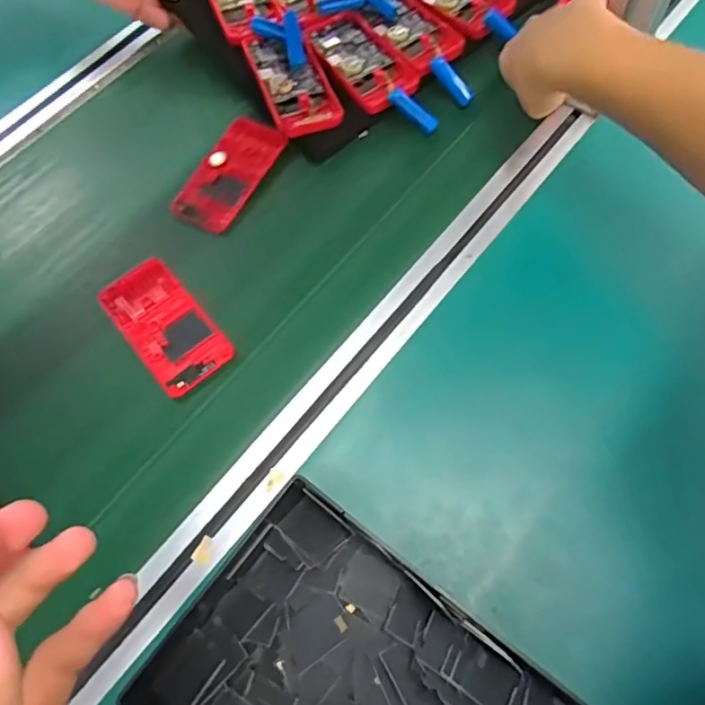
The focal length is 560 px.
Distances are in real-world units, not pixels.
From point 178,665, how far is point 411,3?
630mm

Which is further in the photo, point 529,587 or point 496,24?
point 496,24

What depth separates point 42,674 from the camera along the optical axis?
19.5 centimetres

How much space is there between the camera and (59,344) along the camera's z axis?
0.509 metres

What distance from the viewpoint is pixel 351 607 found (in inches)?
13.84

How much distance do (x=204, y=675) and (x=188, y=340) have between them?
239 millimetres

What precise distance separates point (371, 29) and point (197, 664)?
22.49 inches

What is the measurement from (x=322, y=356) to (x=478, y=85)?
316mm

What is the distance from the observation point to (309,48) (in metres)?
0.546

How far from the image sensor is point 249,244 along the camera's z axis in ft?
1.610

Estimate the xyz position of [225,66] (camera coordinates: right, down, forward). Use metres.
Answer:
(-0.128, -0.288, 0.562)

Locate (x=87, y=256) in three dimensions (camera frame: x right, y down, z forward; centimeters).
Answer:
(-25.0, -9.1, 52.6)

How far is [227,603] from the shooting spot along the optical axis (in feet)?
1.193

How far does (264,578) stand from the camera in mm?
357

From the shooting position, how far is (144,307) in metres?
0.475

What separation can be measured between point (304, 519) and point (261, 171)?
31.9 cm

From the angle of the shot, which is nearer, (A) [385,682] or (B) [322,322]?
(A) [385,682]

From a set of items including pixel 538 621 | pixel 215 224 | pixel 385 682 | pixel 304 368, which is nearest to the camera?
pixel 385 682

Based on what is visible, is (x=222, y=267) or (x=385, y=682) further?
(x=222, y=267)

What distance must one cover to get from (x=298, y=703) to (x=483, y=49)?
583 mm

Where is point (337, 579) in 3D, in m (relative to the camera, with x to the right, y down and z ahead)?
(-0.010, 0.145, 0.354)

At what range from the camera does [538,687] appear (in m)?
0.320

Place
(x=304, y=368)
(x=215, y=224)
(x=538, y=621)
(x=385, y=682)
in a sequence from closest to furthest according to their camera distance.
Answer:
1. (x=385, y=682)
2. (x=538, y=621)
3. (x=304, y=368)
4. (x=215, y=224)
